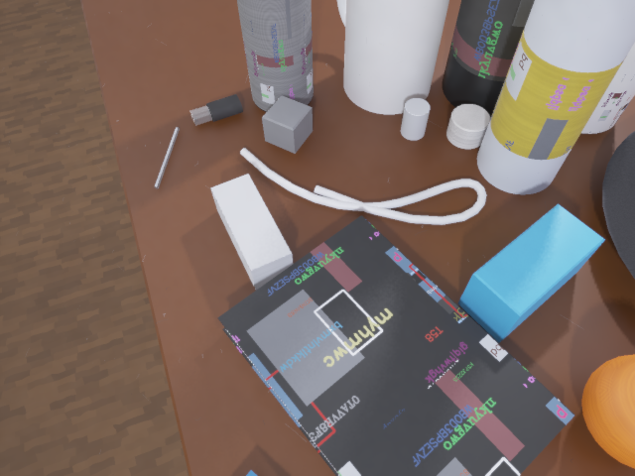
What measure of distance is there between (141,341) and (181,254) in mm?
811

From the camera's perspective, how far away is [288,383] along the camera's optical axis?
0.975ft

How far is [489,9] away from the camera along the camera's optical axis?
35.8 cm

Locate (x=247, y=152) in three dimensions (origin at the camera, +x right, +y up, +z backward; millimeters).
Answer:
(-55, 68, -409)

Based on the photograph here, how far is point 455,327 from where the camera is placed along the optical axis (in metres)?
0.31

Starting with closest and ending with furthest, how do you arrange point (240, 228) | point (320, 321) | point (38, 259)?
point (320, 321)
point (240, 228)
point (38, 259)

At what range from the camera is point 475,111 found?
40.8 centimetres

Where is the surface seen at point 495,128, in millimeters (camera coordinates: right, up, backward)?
(126, 77, -365)

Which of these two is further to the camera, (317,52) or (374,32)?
(317,52)

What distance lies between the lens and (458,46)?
0.40 metres

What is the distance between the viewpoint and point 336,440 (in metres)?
0.28

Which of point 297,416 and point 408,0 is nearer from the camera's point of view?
point 297,416

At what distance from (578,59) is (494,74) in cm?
11.2

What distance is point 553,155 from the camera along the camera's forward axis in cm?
35.3

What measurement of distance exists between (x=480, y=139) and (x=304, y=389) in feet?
0.79

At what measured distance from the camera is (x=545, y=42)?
0.29 m

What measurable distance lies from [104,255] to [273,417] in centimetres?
102.7
